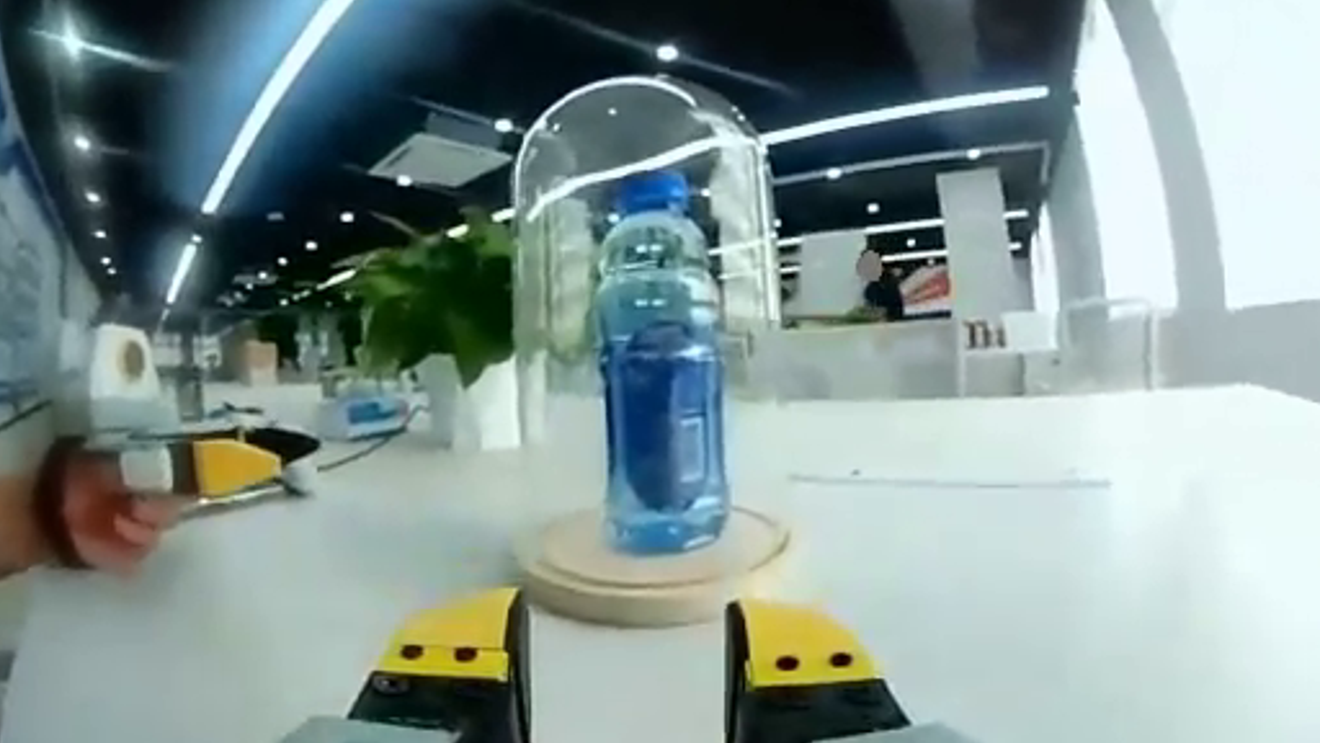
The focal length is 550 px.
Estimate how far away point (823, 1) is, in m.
2.559
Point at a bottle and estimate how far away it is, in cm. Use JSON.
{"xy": [653, 295], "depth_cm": 27.7}
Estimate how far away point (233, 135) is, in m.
3.136
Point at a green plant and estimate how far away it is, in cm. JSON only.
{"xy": [436, 295], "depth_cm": 61.1}
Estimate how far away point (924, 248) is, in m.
4.750
